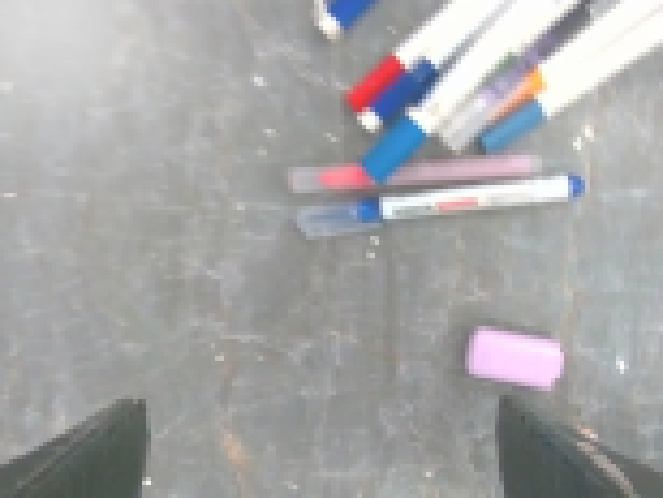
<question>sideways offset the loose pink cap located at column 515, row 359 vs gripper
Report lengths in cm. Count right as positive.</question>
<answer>8.8</answer>
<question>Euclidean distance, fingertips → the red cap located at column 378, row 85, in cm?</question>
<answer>20.2</answer>
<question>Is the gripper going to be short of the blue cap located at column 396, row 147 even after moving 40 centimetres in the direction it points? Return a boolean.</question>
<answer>false</answer>
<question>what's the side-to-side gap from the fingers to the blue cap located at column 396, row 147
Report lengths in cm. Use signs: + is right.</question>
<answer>3.4</answer>
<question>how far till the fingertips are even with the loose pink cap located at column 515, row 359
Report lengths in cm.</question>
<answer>9.3</answer>
